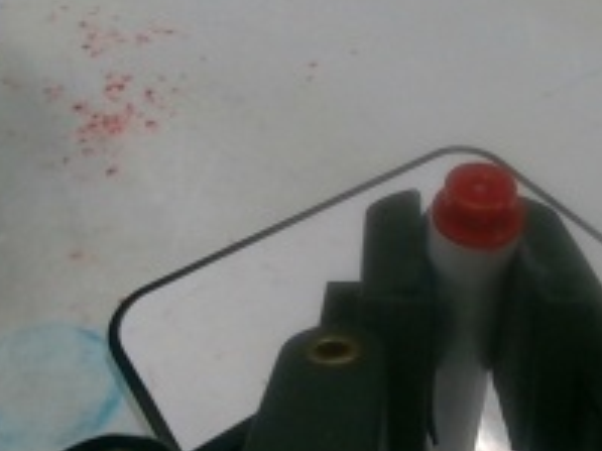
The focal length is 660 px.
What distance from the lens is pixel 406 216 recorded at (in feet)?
0.315

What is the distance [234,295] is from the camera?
22.0cm

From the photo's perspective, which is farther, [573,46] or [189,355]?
[573,46]

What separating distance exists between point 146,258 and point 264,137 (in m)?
0.077

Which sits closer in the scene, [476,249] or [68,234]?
[476,249]

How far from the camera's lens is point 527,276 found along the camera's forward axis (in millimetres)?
80

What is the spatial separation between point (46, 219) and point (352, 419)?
0.220 meters

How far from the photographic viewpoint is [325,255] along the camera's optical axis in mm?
230

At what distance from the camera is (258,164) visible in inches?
10.71

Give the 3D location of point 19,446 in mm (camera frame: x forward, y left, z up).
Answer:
(193, 76, -61)

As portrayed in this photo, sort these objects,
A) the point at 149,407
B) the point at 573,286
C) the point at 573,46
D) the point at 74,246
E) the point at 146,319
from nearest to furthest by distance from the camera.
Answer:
the point at 573,286, the point at 149,407, the point at 146,319, the point at 74,246, the point at 573,46

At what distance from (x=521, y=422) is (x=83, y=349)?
0.166 meters

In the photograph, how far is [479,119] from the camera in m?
0.287

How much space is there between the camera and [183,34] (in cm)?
35.0

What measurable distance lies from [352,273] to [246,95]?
0.401 ft

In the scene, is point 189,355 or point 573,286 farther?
point 189,355

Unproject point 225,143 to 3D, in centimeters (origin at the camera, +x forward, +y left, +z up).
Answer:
(28.4, 3.0, 3.4)

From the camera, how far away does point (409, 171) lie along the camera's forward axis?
260mm

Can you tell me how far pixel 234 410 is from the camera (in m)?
0.190

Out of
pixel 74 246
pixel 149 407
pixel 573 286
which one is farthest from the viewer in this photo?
pixel 74 246

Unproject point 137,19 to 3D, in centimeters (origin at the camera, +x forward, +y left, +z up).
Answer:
(36.4, 8.4, 10.9)

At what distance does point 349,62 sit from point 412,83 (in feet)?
0.116

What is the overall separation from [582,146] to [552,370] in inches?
8.75
